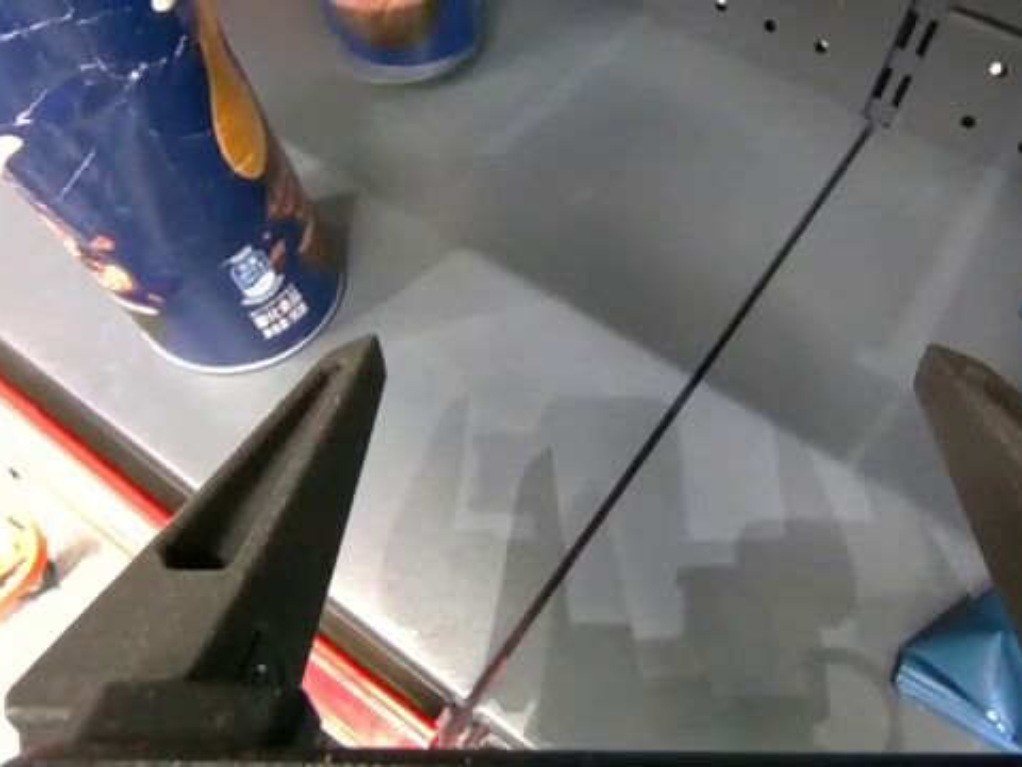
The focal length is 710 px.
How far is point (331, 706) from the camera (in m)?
0.20
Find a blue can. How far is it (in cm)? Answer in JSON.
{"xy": [90, 88], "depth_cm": 14.6}
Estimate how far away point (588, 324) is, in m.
0.27
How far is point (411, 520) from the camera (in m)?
0.22
